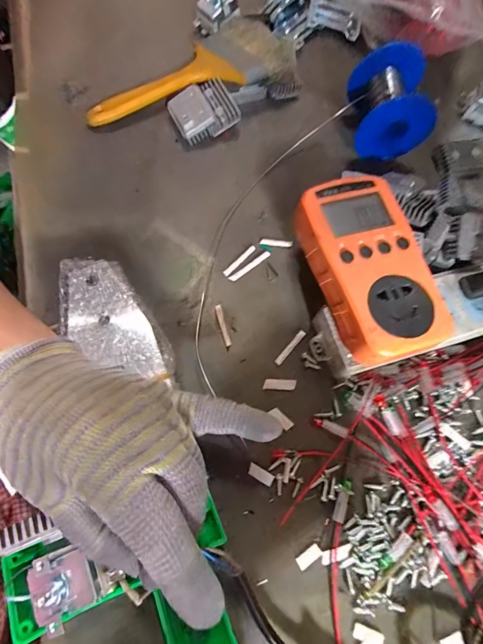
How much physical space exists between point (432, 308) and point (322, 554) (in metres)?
0.176

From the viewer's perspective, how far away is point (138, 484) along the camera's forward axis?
0.130 metres

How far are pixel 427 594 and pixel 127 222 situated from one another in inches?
13.56

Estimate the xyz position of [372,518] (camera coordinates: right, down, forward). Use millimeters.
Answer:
(91, 135, 230)

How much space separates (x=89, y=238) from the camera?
26.8 centimetres

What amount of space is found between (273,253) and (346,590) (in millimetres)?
247

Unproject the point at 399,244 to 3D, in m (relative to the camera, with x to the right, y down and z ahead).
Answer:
(0.105, -0.052, 0.222)

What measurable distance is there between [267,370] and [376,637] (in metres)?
0.179

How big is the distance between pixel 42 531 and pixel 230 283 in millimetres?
198

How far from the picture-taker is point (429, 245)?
9.91 inches

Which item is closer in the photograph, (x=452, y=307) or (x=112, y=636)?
(x=112, y=636)

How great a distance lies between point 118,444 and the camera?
0.446ft

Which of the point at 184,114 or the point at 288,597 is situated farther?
the point at 184,114

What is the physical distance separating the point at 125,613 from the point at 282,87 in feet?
1.441

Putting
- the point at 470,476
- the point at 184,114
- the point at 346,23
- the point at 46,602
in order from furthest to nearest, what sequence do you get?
1. the point at 346,23
2. the point at 184,114
3. the point at 470,476
4. the point at 46,602

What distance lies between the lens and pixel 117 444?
136mm

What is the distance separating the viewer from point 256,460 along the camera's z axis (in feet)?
0.769

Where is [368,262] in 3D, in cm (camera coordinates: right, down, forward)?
(8.2, -3.8, 21.6)

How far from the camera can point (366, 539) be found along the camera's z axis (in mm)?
226

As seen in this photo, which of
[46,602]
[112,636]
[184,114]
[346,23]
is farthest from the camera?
[346,23]

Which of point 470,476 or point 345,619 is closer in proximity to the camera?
point 345,619

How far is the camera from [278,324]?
0.268 meters

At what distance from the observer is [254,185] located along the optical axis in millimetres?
305
